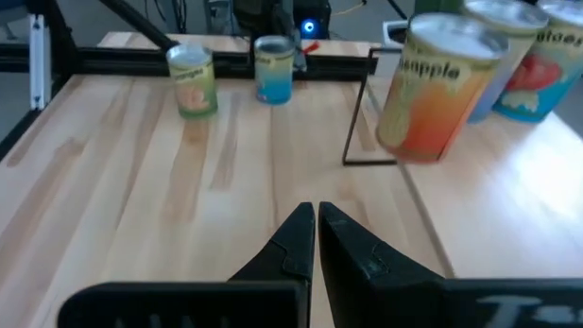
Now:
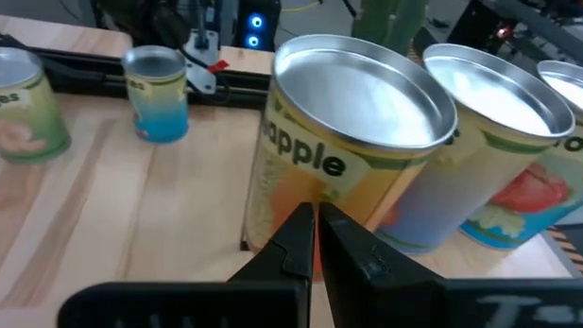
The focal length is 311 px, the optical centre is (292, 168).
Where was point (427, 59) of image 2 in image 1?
[468, 3]
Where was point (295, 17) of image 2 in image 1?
[340, 19]
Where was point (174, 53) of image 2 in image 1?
[286, 38]
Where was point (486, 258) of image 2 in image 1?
[516, 126]
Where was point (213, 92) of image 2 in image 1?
[305, 69]
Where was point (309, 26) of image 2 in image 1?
[355, 26]
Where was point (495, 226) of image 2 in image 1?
[520, 104]
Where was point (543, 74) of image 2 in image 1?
[540, 4]
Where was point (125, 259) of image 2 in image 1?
[270, 169]
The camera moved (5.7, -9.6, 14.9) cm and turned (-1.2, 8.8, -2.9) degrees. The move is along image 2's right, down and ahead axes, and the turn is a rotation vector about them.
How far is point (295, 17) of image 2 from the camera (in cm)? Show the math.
Match in image 1: (340, 19)
Lens distortion: small
Corrected for the turn = (340, 19) rotated by (1.2, -8.8, 2.9) degrees = (300, 14)
Disparity in x = 300 - 295 = 5 px, too small to triangulate
Depth ~ 281.0 cm
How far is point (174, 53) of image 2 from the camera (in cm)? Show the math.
Match in image 1: (286, 38)
Lens distortion: small
Corrected for the turn = (286, 38) rotated by (1.2, -8.8, 2.9) degrees = (244, 27)
Disparity in x = 244 - 174 = 70 px
Pixels from centre = 244 - 292 = -48 px
Depth = (focal length * move right - pixels from centre * move ahead) / disparity = (311 * 5.7 - (-48) * 14.9) / 70 = (1772.7 - (-715.2)) / 70 = 2487.9 / 70 = 35.5 cm
